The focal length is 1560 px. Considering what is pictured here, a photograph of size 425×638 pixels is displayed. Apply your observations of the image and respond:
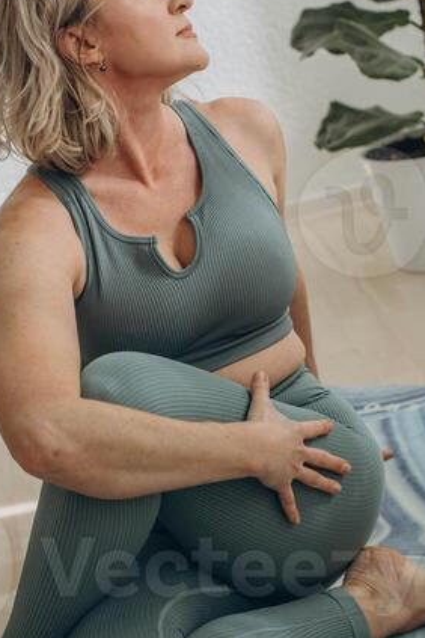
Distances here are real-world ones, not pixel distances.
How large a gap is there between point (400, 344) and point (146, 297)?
103 cm

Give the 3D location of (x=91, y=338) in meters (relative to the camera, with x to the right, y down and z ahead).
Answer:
(-0.14, 0.02, 1.84)

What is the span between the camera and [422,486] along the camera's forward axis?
2.21 metres

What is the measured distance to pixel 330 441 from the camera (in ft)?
6.01

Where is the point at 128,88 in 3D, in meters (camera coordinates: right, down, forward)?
(-0.10, -0.28, 1.86)

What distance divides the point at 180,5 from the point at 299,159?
1.76 meters

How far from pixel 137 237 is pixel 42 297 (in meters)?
0.17

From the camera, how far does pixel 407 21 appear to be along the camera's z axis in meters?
2.98

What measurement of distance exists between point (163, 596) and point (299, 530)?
0.60 ft

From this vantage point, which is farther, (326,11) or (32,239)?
(326,11)

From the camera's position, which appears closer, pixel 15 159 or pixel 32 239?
pixel 32 239

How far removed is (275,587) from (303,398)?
0.24 metres

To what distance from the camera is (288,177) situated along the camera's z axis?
3659 mm

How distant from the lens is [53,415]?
1613mm

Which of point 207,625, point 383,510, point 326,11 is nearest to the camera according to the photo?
point 207,625

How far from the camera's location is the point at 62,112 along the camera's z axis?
1821 millimetres

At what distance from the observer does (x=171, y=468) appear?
1.66 m

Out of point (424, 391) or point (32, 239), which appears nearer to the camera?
point (32, 239)

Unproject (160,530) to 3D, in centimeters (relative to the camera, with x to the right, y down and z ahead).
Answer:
(-6, 24, 181)

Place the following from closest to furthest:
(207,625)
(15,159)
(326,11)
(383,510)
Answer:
(207,625) → (383,510) → (326,11) → (15,159)

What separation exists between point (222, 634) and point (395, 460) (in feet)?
2.20

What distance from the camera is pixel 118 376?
5.59ft

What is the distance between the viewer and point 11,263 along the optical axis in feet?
5.65
